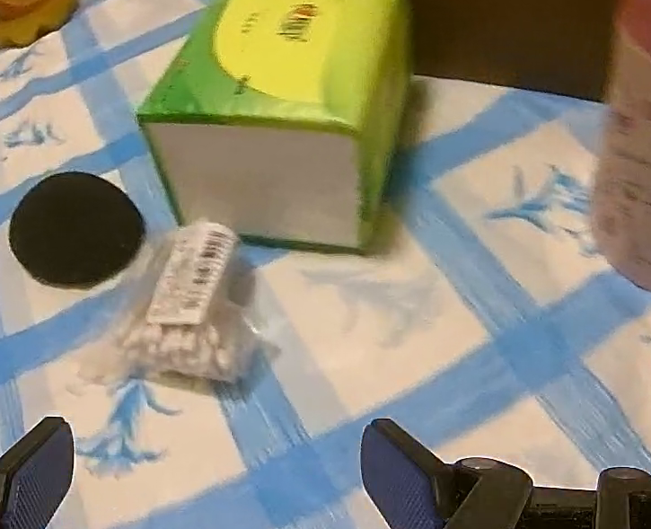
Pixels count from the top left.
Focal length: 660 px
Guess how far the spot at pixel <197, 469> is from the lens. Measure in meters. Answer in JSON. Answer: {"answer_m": 0.252}
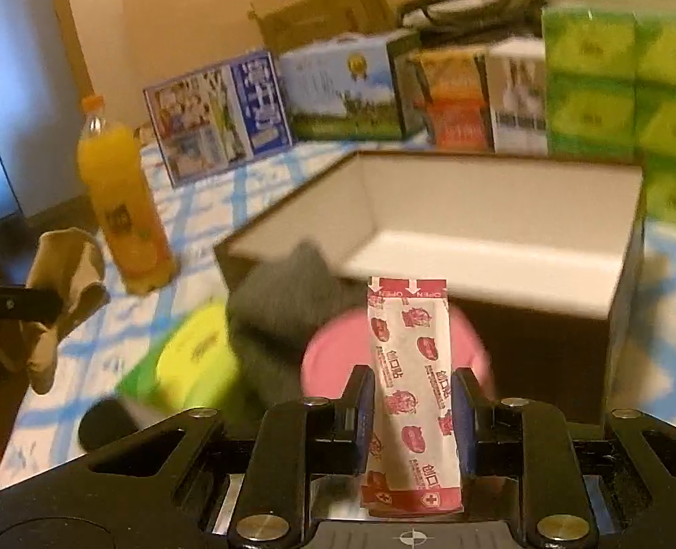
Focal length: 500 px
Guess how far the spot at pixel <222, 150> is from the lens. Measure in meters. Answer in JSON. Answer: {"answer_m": 1.042}
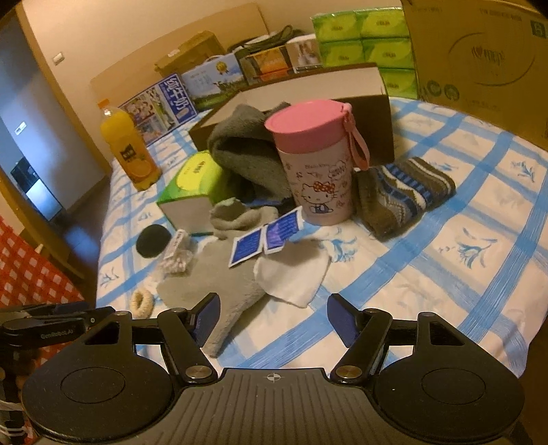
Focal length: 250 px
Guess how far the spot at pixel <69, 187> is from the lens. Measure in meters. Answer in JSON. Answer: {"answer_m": 2.270}
